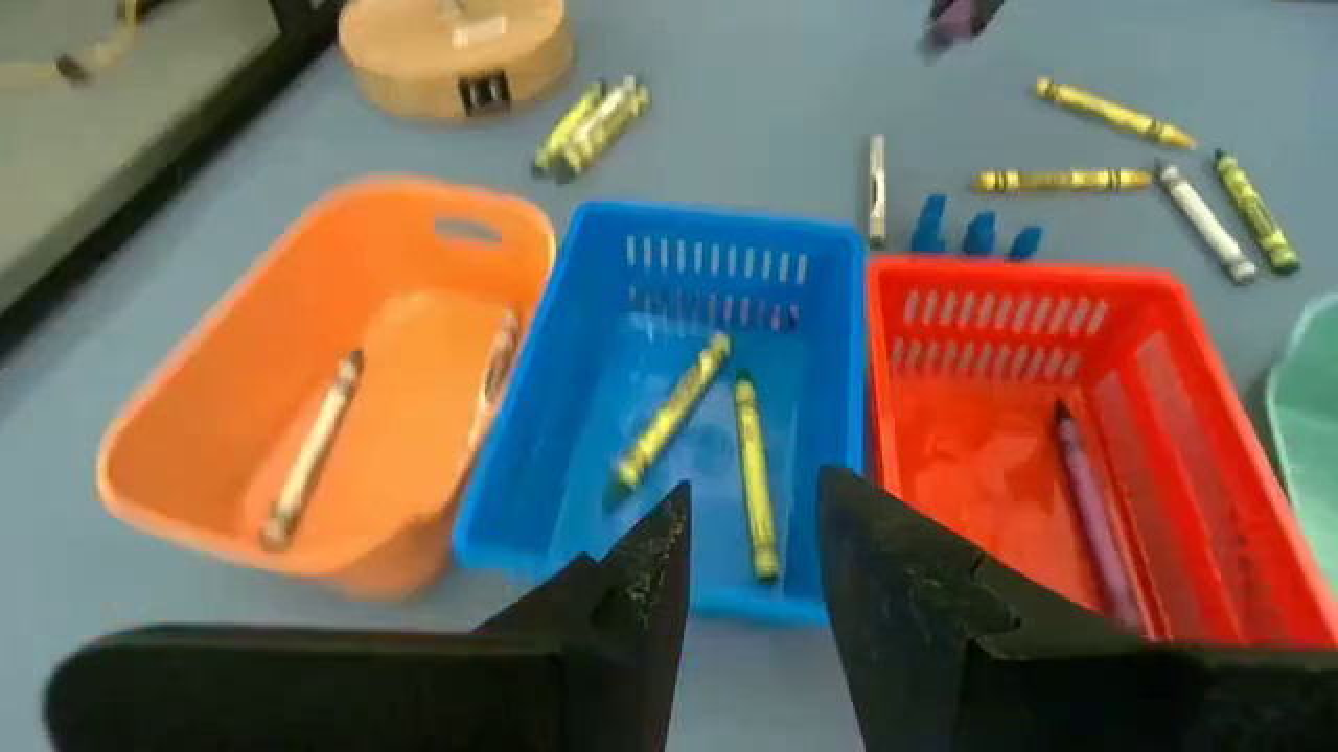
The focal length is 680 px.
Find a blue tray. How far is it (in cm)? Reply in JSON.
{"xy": [672, 274], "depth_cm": 28.5}
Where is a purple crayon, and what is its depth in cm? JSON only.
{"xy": [1090, 498], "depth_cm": 24.3}
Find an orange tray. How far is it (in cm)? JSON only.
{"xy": [402, 272], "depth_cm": 30.3}
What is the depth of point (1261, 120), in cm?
38.5
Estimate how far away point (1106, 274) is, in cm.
24.4
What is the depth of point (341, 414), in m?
0.275
